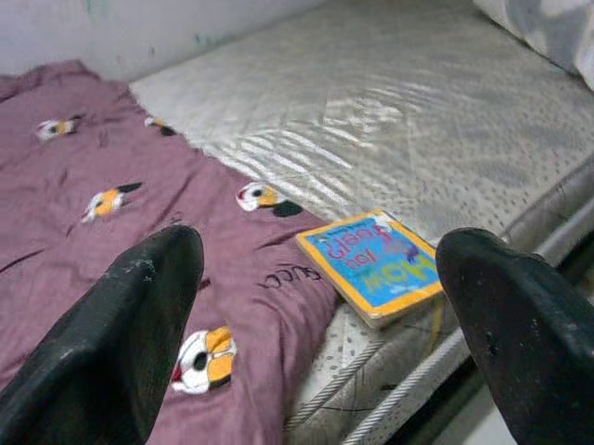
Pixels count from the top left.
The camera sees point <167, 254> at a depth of 80 millimeters.
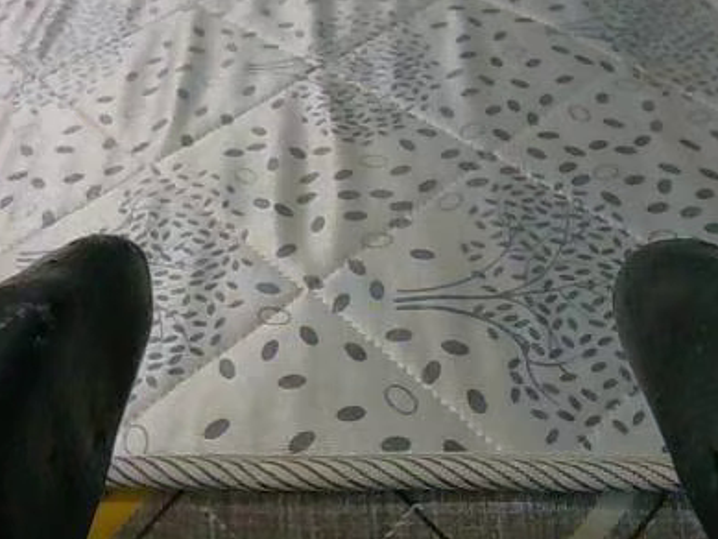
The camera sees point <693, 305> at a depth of 84 millimeters.
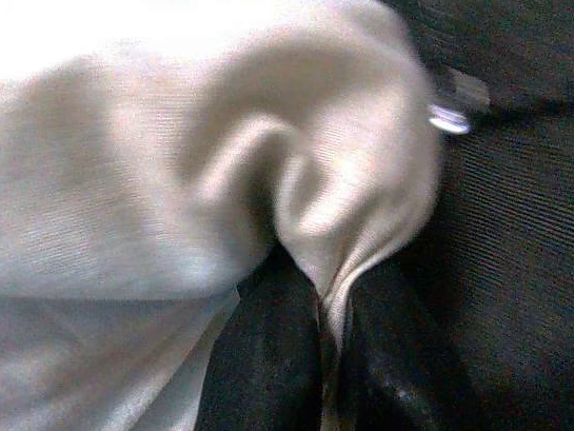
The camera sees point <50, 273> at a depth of 64 millimeters.
